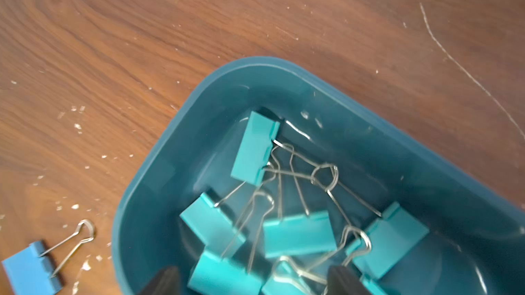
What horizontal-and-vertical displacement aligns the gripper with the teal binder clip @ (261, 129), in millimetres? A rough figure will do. Right: 13 millimeters, then up: 18 millimeters
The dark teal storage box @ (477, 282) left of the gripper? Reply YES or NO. NO
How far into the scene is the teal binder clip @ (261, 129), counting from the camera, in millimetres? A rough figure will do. 184 millimeters
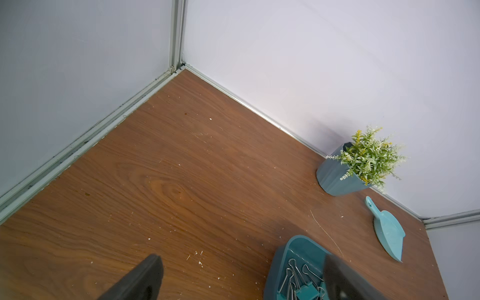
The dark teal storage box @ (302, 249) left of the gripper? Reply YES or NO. NO
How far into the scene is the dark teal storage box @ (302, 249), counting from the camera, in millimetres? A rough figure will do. 395 millimeters
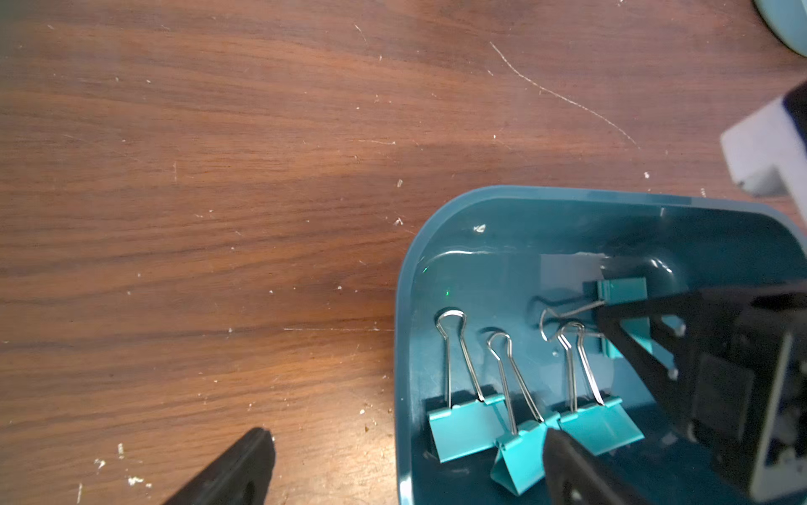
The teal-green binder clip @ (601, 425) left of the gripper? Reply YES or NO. NO
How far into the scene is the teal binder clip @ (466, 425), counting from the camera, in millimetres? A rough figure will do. 171 millimeters
